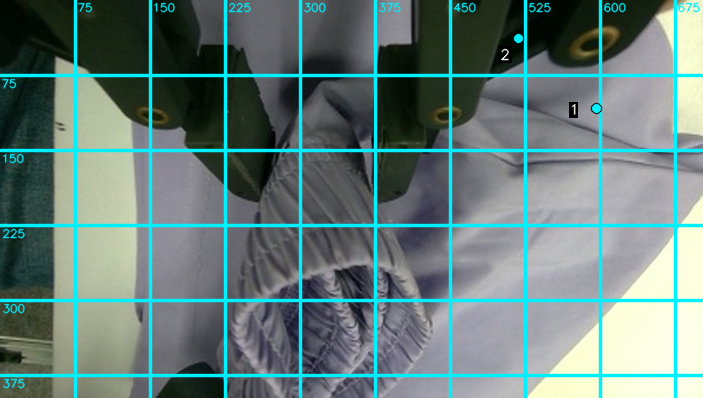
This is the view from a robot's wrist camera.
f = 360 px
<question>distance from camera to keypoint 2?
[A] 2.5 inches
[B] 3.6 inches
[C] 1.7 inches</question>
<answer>A</answer>
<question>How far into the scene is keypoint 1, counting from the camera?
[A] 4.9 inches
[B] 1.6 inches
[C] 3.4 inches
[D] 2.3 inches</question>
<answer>A</answer>
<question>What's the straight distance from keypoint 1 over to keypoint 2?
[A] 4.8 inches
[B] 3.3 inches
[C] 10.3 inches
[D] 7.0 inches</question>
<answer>B</answer>
